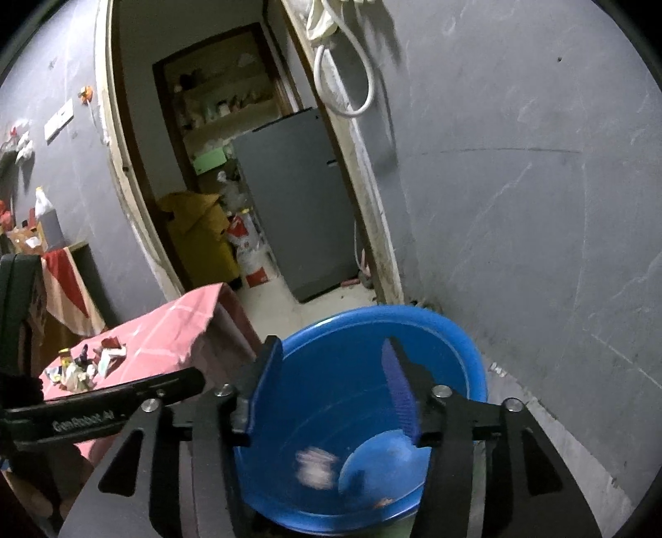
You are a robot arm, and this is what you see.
Distance of the spot at (384, 437) from the lens? No need to be exact.

about 39 cm

How far back from the lens is the spot at (159, 406)? No need to be exact.

about 6 cm

Looking at this photo, is the tall grey metal cabinet near (298, 198) or the spot at (206, 311) farther from where the picture was taken?

the tall grey metal cabinet near (298, 198)

Check which of the spot at (207, 127) and the spot at (493, 208) is farther from the camera.

the spot at (207, 127)

What's the distance to the spot at (148, 159) from the camera position? No need to be exact.

about 144 cm

How far does the spot at (317, 276) lie from the point of view of this shot? No need to be exact.

about 123 cm

Kindly provide the distance between the spot at (317, 276) and the tall grey metal cabinet near (298, 198). No need to be exact.

about 38 cm

